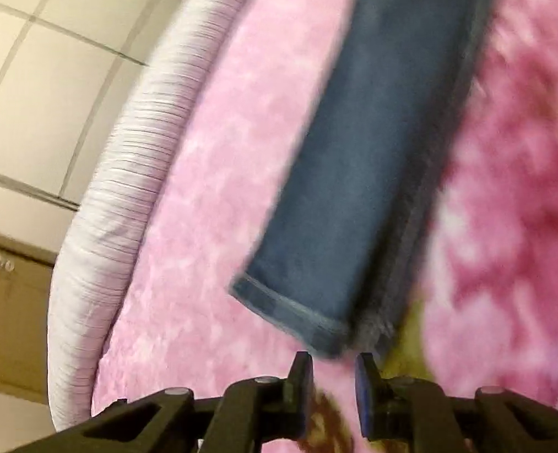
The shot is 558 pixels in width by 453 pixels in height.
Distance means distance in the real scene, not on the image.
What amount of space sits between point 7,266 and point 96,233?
44.59 inches

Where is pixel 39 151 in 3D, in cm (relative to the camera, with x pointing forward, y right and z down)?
(169.3, -114.6, -37.7)

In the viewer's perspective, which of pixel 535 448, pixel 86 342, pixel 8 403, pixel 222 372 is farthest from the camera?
pixel 8 403

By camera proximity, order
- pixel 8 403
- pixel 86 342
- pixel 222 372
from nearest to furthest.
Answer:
pixel 222 372
pixel 86 342
pixel 8 403

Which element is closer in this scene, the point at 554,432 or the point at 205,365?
the point at 554,432

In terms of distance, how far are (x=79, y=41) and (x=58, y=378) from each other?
169.2 cm

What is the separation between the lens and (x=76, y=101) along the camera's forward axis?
69.60 inches

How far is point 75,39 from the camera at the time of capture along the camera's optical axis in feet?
5.710

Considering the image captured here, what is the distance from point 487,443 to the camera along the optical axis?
69 mm

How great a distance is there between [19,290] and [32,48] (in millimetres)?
1153

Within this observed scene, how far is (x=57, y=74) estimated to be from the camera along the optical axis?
1712 mm

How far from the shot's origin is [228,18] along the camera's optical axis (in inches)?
33.19

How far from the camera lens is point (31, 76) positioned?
5.407 ft

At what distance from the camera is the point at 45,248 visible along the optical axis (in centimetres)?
170.0

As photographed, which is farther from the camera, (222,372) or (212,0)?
(212,0)

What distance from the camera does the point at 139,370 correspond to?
620 millimetres

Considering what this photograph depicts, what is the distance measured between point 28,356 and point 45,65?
135.9 centimetres

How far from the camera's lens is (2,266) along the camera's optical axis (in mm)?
1522

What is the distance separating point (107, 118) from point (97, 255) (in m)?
1.326

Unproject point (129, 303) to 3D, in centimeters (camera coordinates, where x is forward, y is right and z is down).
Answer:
(75.3, -29.4, 14.1)

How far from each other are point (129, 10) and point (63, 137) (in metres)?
0.741

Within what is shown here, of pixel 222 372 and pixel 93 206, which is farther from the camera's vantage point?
pixel 93 206

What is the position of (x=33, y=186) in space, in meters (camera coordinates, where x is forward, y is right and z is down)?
(1.683, -1.165, -0.215)
